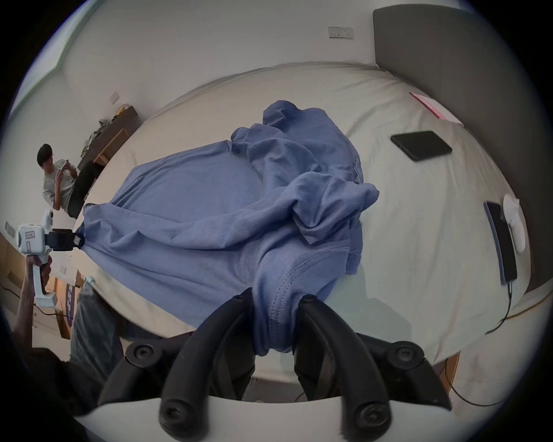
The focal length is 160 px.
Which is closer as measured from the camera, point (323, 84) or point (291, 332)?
point (291, 332)

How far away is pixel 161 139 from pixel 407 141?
30.40 inches

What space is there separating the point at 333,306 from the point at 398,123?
0.401 meters

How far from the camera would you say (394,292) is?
0.132 m

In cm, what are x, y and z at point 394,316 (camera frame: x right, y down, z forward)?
(12.1, 9.8, 12.0)

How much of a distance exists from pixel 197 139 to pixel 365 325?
50.7cm

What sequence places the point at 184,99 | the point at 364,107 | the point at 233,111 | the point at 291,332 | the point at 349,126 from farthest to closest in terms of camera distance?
1. the point at 184,99
2. the point at 233,111
3. the point at 364,107
4. the point at 349,126
5. the point at 291,332

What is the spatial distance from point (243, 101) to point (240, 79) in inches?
21.52

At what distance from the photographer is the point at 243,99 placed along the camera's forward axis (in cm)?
46.8

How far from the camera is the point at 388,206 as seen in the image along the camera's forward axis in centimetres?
18.0

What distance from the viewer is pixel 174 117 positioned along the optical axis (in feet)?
2.021

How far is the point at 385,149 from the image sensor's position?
229mm

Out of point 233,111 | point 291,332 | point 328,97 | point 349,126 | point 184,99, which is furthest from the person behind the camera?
point 184,99

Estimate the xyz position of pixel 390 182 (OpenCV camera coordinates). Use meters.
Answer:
(0.164, -0.056, 0.196)

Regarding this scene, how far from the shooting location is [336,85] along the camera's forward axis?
0.419 metres

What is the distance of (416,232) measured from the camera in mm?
155

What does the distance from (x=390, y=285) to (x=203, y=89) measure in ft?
4.560

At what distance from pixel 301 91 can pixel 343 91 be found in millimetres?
138

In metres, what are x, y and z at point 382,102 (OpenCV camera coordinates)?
(0.305, -0.345, 0.323)

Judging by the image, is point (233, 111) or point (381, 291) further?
point (233, 111)

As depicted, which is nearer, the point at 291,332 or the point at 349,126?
the point at 291,332

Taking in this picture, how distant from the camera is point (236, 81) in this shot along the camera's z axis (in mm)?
714

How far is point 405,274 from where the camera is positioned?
0.138m
